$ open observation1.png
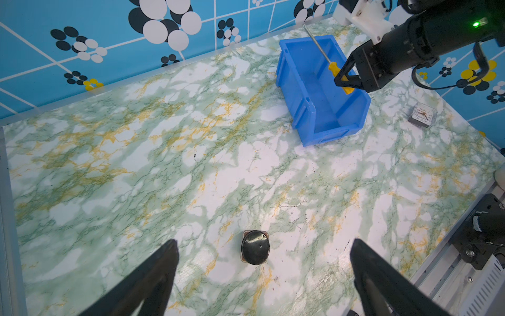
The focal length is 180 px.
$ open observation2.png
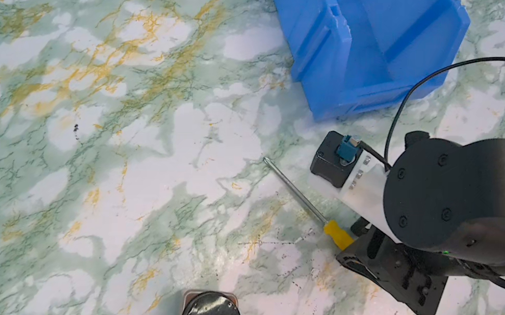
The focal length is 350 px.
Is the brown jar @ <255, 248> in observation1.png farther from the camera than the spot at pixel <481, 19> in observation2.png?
no
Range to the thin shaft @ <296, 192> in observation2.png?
39.6 cm
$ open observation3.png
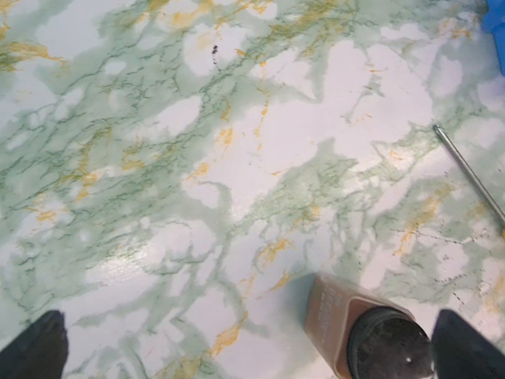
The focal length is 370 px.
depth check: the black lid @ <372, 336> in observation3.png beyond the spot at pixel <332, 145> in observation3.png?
no
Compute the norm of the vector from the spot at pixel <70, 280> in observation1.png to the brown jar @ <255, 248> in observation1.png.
32.8 cm
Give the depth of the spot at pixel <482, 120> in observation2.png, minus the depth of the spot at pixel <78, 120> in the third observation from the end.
10.2 cm
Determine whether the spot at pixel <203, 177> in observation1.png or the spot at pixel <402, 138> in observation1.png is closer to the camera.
the spot at pixel <203, 177> in observation1.png
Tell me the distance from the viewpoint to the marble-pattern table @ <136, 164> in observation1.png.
39.0 cm
